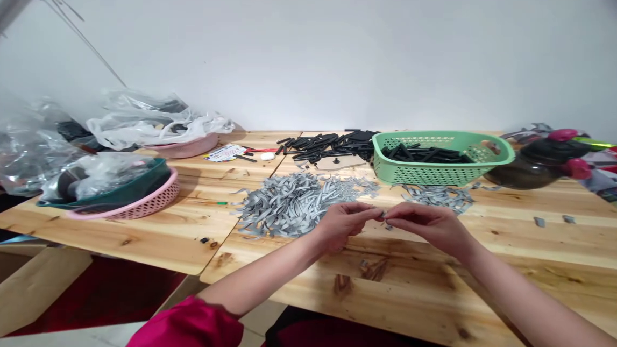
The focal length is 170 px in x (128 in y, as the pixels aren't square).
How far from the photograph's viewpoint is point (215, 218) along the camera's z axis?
41.9cm

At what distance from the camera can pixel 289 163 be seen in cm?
59.2

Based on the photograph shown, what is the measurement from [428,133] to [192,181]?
0.774m

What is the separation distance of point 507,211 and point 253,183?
2.084 ft

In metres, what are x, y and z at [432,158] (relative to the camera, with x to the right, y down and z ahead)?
(0.333, -0.053, 0.447)

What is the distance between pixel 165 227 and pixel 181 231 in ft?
0.182

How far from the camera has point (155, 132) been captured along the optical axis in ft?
1.971

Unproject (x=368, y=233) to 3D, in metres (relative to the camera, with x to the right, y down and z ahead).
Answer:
(0.126, 0.167, 0.348)

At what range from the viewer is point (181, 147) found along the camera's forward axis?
64.1 cm

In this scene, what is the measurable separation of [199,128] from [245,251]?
56.8cm

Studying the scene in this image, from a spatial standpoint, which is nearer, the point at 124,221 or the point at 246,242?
the point at 246,242

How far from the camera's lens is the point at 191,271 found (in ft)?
1.047

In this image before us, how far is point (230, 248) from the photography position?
1.154 ft

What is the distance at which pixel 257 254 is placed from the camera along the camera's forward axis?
0.337 metres

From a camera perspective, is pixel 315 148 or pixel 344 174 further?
pixel 315 148

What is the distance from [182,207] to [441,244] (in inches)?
22.94

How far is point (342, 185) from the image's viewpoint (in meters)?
0.469

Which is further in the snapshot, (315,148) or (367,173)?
(315,148)

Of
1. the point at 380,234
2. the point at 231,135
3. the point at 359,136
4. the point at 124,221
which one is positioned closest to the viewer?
the point at 380,234

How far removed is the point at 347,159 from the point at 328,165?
72mm

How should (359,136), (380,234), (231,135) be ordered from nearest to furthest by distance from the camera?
(380,234) < (359,136) < (231,135)

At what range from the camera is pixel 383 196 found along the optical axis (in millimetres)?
431

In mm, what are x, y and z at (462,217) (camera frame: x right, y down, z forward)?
(339, 129, 363)
